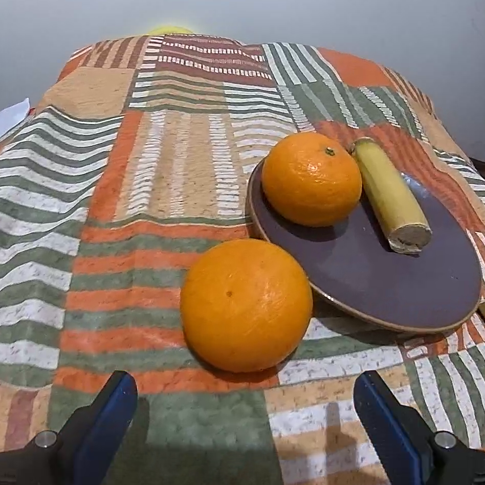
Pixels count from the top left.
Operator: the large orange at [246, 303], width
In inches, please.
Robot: The large orange at [246, 303]: about 2.4 inches.
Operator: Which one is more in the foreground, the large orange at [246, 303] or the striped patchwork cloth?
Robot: The large orange is closer.
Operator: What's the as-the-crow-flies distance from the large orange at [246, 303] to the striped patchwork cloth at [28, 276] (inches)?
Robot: Roughly 5.2 inches.
